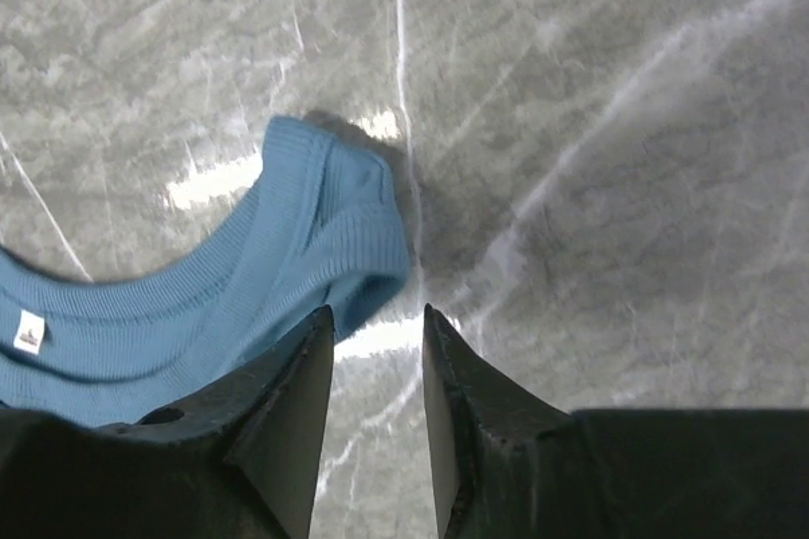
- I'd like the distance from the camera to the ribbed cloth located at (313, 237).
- Approximately 17 centimetres.
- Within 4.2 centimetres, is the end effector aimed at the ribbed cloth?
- yes
